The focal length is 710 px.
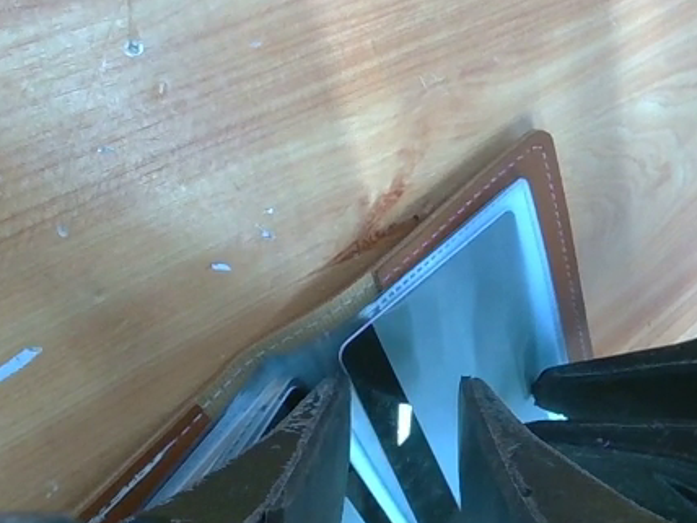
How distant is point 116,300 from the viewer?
0.124 metres

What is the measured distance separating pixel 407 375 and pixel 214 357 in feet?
0.148

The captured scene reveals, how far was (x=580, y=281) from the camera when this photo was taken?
0.663 ft

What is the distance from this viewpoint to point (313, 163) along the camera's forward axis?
14.0 centimetres

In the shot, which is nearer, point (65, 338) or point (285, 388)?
point (65, 338)

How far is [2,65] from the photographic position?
106 mm

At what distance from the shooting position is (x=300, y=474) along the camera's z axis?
0.091 m

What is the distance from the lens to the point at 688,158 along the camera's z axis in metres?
0.219

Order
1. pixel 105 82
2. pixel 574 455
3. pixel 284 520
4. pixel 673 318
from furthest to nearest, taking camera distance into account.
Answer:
pixel 673 318 > pixel 574 455 > pixel 105 82 > pixel 284 520

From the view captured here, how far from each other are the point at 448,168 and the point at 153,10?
2.83 inches

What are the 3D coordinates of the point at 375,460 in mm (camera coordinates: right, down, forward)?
(6, 45, 157)

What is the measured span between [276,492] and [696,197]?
0.648 feet

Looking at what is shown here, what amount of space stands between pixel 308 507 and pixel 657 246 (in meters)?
0.172

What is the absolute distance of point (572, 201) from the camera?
0.190 meters

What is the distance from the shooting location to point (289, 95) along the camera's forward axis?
5.23 inches

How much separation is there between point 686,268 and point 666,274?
0.043 feet

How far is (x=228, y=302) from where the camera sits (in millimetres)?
137

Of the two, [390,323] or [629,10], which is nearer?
[390,323]

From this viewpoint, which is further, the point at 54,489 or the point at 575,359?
the point at 575,359

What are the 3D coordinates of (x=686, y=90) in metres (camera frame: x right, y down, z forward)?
(0.102, -0.052, 0.208)

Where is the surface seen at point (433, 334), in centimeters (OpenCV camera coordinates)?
(2.0, 1.7, 16.1)

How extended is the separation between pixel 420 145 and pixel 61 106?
73 mm

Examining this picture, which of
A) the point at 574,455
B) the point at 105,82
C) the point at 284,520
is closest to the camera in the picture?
the point at 284,520
